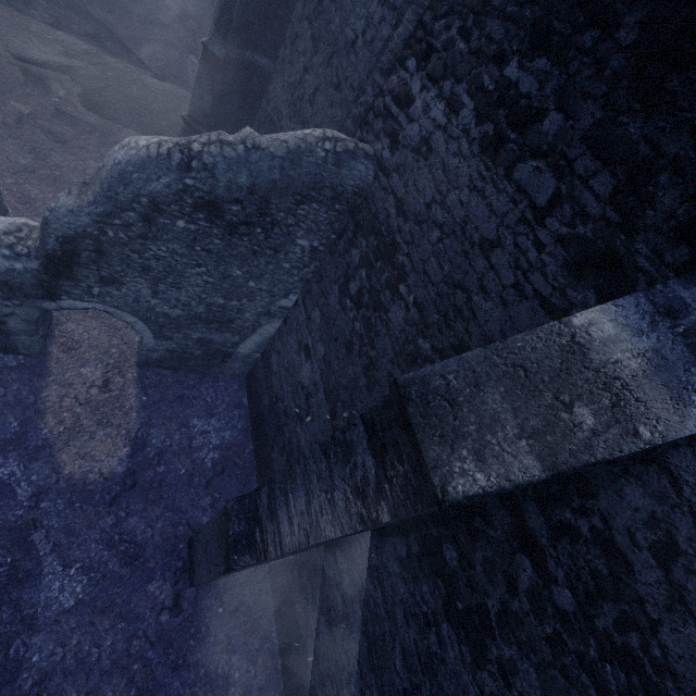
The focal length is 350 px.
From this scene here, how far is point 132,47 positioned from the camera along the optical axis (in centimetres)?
1162

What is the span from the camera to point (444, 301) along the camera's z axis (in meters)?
3.00

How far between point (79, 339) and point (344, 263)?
15.2 feet

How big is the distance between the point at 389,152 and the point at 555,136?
185cm

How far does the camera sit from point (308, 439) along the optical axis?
4680 millimetres

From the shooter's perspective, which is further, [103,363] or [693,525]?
[103,363]

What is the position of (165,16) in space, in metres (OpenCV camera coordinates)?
(-7.52, -13.66, 14.36)

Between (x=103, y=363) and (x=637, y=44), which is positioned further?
(x=103, y=363)

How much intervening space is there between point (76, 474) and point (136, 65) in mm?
12896

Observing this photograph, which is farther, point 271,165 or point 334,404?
point 334,404

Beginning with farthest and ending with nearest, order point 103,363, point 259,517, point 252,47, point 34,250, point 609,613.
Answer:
point 252,47 → point 103,363 → point 34,250 → point 259,517 → point 609,613

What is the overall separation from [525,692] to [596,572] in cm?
98

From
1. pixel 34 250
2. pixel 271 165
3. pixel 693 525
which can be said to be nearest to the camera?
pixel 693 525

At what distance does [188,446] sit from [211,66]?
9.94 metres

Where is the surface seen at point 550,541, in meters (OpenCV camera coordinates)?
(1.26, 1.19, 2.15)

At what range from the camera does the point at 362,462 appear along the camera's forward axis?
217cm

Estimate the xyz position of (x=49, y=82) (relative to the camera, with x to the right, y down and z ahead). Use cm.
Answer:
(-741, -660, 863)

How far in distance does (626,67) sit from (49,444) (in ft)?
22.9

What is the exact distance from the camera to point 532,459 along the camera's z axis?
1.56 meters

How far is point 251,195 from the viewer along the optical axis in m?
3.83

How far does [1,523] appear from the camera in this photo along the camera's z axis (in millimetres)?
4113

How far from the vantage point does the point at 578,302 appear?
214cm

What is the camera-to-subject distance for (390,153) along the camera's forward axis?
148 inches
